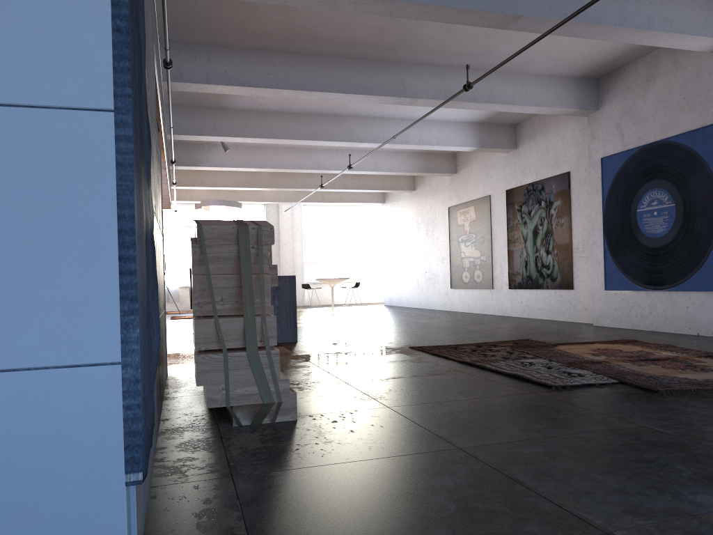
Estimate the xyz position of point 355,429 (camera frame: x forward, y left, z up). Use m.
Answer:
(3.53, 0.16, -0.85)

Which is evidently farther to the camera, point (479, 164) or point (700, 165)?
point (479, 164)

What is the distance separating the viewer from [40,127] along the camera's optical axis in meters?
1.66

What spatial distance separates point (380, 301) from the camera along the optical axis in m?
23.9

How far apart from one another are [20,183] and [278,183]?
1564 cm

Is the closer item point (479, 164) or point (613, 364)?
point (613, 364)

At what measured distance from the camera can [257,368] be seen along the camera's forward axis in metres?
3.51

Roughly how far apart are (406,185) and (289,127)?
7.32 m

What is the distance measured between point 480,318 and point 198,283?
9790 mm

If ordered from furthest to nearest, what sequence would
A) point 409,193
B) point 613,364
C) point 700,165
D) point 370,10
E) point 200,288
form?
point 409,193 > point 700,165 > point 370,10 > point 613,364 > point 200,288

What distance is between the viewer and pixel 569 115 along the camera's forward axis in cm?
1098

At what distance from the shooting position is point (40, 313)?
1.65 meters

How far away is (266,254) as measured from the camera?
3.84 meters

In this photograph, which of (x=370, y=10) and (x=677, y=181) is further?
(x=677, y=181)

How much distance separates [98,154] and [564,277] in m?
10.4

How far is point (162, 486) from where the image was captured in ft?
8.59

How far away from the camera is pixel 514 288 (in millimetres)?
12974

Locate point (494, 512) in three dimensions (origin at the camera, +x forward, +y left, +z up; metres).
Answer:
(2.22, -0.40, -0.83)

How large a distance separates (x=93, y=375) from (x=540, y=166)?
1119 cm

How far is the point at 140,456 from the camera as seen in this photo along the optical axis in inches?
68.1

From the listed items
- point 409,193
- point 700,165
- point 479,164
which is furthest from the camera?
point 409,193

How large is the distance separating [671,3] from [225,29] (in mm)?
5156

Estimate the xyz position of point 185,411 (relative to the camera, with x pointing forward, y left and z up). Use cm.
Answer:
(418, 134, -88)
